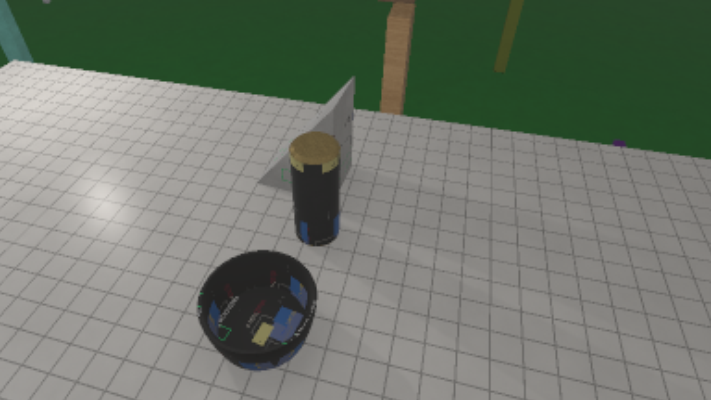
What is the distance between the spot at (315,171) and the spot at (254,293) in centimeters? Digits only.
14.9
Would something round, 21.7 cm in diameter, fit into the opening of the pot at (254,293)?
No.
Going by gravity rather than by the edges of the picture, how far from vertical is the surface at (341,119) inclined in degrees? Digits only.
0
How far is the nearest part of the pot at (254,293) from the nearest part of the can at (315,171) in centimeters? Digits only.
5.3
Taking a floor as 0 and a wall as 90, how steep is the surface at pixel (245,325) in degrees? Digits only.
0
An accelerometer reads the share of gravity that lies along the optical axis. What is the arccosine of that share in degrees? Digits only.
45
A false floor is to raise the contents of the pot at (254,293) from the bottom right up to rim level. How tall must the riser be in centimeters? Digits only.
4.6
